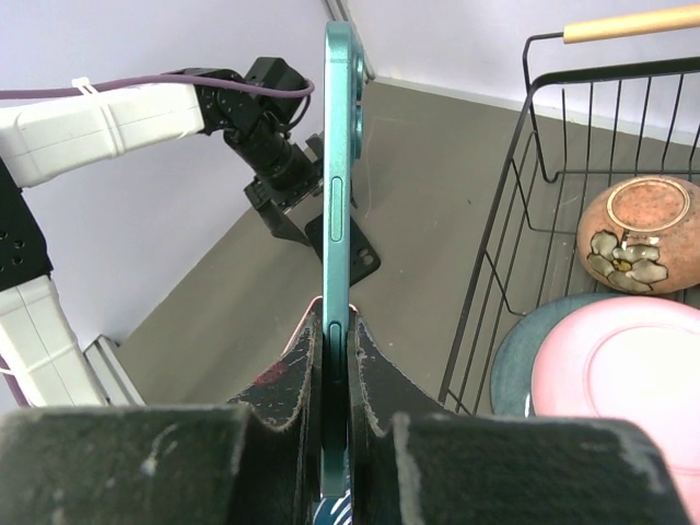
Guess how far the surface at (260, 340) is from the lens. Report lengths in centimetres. ~61.7 centimetres
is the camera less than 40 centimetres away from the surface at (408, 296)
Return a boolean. false
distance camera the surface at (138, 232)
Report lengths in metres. ~0.729 metres
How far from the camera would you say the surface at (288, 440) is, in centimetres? ~4.2 centimetres
